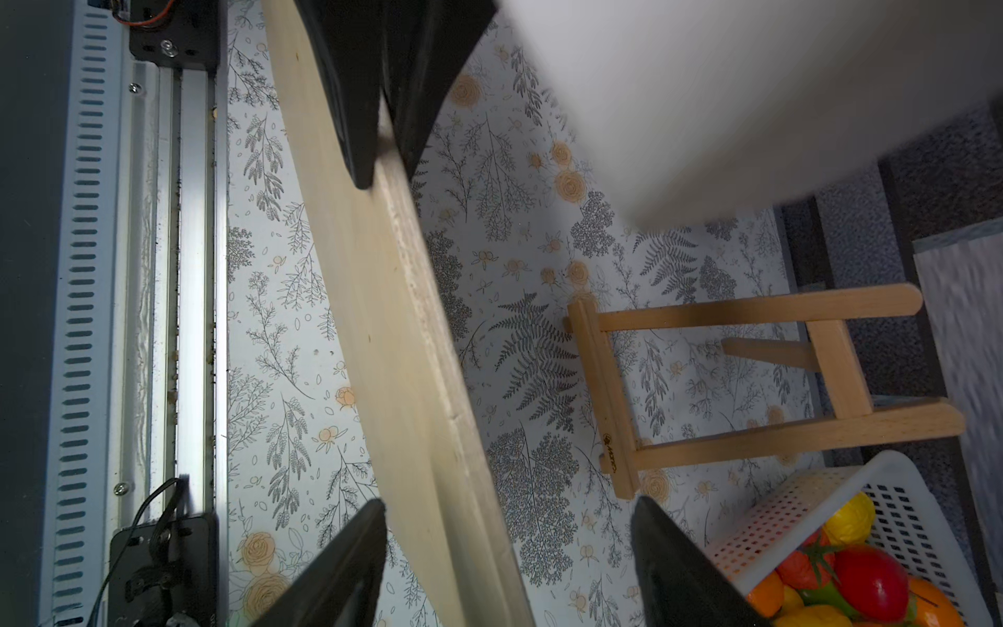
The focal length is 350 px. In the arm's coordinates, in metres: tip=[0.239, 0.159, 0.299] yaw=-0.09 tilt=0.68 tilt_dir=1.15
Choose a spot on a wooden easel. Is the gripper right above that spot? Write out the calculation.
Wooden easel: at (862, 425)
Spot straight below the gripper: (437, 416)
Error right in the picture ≈ 0.266 m
Error up in the picture ≈ 0.009 m (measured in the arm's xy plane; from this camera angle, the point appears below the landing spot)
Picture right, in the arm's axes = (cos(yaw), sin(yaw)) = (cos(-0.09), sin(-0.09)) = (0.996, -0.090)
Picture up, in the arm's axes = (-sin(yaw), cos(yaw)) = (0.090, 0.996)
Move = error right * picture right + error up * picture up = 0.266 * (0.996, -0.090) + 0.009 * (0.090, 0.996) = (0.266, -0.015) m
New position = tip + move = (0.239, 0.159) + (0.266, -0.015) = (0.505, 0.144) m
Distance to move = sqrt(0.266^2 + (-0.015)^2) = 0.266 m
Lined up (within 0.02 m)? 0.266 >= 0.02, so no
